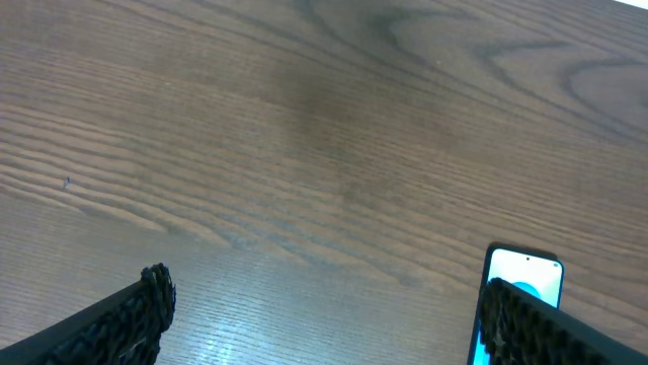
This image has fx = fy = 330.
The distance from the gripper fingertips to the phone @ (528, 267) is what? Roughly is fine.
12 in

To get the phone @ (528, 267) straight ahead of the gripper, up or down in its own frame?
down

